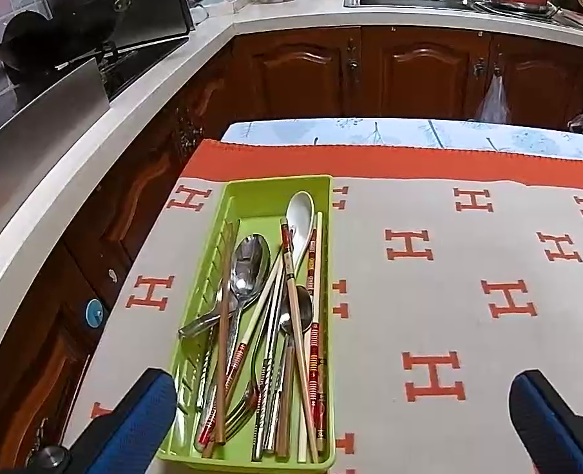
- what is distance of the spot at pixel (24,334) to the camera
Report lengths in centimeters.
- 34.3 centimeters
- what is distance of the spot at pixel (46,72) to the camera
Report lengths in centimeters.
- 69.1 centimeters
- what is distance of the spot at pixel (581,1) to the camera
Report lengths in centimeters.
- 93.8 centimeters
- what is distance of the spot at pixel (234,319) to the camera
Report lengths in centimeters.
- 33.9 centimeters
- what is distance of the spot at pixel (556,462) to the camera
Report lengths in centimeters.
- 6.7 centimeters
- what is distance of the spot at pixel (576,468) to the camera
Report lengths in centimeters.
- 5.8 centimeters
